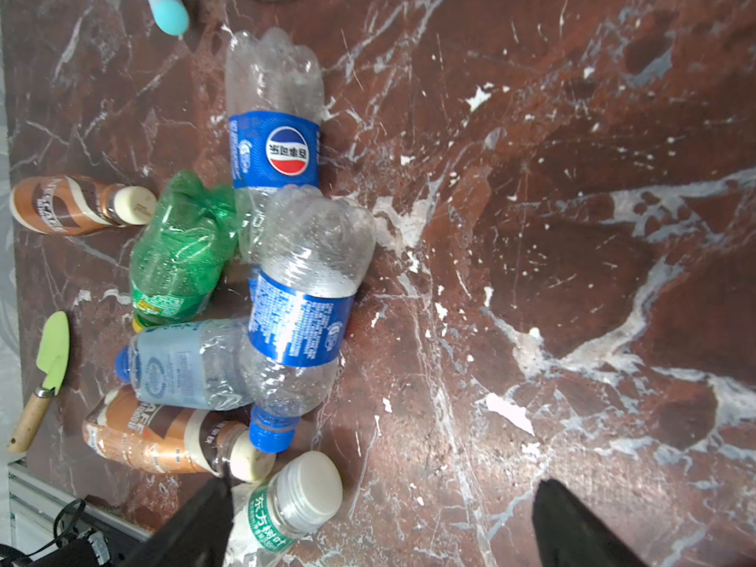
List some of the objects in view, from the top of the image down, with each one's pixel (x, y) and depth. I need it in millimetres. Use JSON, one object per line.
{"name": "clear plastic bottle", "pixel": [274, 87], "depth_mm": 218}
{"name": "brown bottle", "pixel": [66, 205], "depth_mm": 348}
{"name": "clear plastic bottle", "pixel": [316, 252], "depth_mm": 186}
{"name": "green plastic bottle", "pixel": [177, 261], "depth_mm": 254}
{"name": "green garden trowel", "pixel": [52, 358], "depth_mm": 474}
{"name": "clear plastic bottle", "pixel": [194, 364], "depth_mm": 245}
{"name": "brown bottle", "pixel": [124, 429], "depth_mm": 286}

